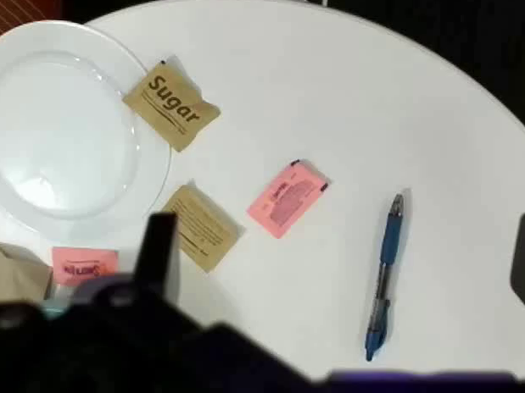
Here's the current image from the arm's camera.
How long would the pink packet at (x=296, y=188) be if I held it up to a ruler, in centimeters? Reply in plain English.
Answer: The object referred to as the pink packet at (x=296, y=188) is roughly 6.0 cm long.
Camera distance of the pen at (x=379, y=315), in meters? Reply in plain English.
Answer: The pen at (x=379, y=315) has a depth from the camera of 0.486 m.
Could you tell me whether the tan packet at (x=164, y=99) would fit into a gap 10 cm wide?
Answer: yes
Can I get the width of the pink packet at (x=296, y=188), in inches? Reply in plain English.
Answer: A grasp on the pink packet at (x=296, y=188) requires a jaw opening of about 1.4 in.
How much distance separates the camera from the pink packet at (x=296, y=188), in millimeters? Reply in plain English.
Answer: In camera coordinates, the pink packet at (x=296, y=188) has a depth of 478 mm.
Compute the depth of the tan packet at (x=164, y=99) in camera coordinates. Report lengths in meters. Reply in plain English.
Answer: The camera sees the tan packet at (x=164, y=99) at a depth of 0.474 m.
